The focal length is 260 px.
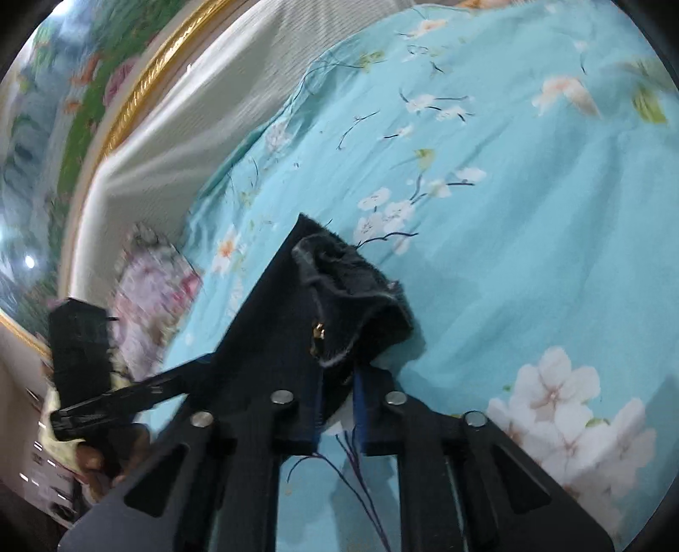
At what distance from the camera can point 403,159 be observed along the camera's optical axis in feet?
0.55

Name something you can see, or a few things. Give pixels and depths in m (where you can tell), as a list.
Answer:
- sheet (509, 212): 0.094 m
- bunched waistband (352, 297)
- white headboard cushion (191, 119): 0.413 m
- flowered pillow (152, 297): 0.486 m

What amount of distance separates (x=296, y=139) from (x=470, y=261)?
419 mm

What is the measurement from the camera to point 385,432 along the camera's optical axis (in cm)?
6.7

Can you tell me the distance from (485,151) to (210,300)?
1.411ft

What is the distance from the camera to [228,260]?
0.42 m

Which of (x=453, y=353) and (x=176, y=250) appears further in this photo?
(x=176, y=250)

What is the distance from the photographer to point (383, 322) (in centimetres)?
10.6

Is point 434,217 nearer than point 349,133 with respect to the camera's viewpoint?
Yes

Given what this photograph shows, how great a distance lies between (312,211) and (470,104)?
0.17 meters

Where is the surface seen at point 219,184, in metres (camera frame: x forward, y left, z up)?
(0.493, 0.253, 0.211)

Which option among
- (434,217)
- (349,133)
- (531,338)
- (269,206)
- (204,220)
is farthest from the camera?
(204,220)

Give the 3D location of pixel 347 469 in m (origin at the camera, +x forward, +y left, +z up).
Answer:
(0.094, -0.004, -0.082)

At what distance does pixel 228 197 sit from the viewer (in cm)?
48.4

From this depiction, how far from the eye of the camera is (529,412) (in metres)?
0.06

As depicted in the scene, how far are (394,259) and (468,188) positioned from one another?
0.179 feet

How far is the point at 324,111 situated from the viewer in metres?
0.38

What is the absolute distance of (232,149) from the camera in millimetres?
474
